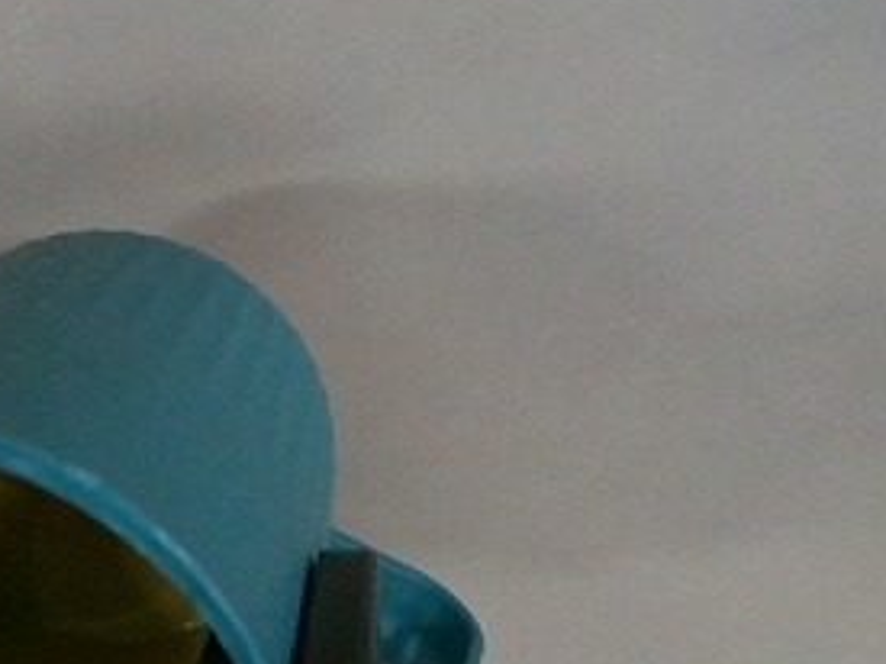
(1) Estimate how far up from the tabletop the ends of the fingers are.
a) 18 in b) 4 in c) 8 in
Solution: b)
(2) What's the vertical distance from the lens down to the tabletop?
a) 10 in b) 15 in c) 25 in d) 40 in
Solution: a)
